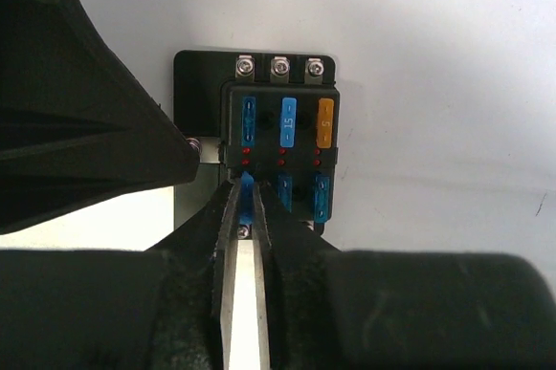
the blue fuse seen at (289, 102) distance from lens - 15 cm
the blue fuse seen at (289, 102) left-right offset - 2 cm to the right
